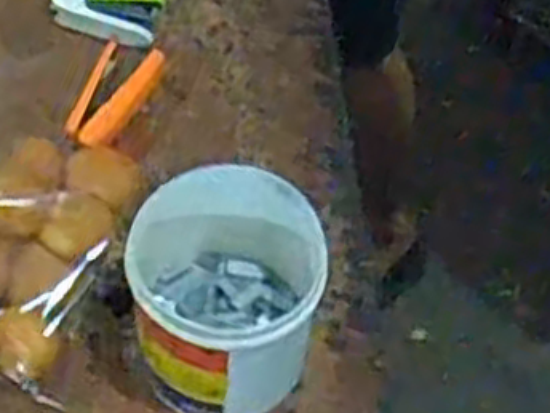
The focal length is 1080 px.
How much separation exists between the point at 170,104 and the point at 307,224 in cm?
22.8

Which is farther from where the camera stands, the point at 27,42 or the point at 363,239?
the point at 27,42

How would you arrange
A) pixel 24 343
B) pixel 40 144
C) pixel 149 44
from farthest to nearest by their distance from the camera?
pixel 149 44 > pixel 40 144 > pixel 24 343

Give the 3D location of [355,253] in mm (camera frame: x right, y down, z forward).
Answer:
(55, 32, 746)

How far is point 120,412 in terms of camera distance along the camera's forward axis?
674mm

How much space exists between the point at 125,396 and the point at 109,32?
0.30 meters

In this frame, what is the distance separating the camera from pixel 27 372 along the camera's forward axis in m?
0.67

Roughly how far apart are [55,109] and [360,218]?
241mm

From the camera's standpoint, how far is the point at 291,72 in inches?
33.27

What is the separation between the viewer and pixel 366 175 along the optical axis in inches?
31.03

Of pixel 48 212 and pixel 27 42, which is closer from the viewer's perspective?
pixel 48 212

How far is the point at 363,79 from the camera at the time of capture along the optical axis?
855mm

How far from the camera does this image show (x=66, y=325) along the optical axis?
0.69 meters

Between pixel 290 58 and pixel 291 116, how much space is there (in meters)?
0.06

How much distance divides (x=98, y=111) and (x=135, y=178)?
0.06 metres

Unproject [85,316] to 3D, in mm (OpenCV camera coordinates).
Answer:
(-124, 72, 706)

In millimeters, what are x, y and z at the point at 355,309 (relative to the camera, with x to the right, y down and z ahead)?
(54, 69, 725)

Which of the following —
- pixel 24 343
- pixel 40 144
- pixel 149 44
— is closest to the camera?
pixel 24 343

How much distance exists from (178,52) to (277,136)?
104mm

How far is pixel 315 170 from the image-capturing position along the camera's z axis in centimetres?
79.2

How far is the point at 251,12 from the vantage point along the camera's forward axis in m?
0.86

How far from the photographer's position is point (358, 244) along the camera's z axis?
74.9 cm
